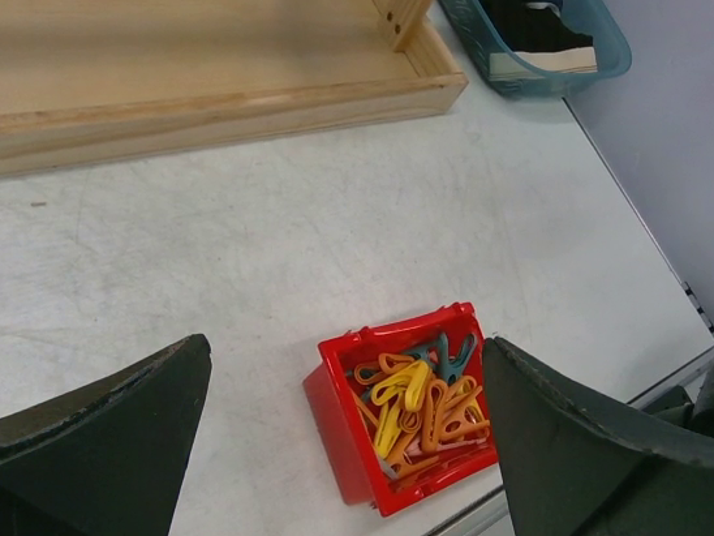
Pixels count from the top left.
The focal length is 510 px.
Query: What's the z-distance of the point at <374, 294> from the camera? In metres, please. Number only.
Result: 0.479
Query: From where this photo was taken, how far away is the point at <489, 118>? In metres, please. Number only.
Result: 0.679
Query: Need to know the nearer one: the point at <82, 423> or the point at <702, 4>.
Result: point at <82, 423>
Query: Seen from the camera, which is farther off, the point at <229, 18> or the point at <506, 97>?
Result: point at <506, 97>
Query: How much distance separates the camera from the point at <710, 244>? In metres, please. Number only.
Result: 0.716
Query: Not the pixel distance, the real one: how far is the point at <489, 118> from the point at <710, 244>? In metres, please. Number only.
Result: 0.370
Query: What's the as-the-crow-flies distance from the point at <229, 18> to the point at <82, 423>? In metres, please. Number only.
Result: 0.563
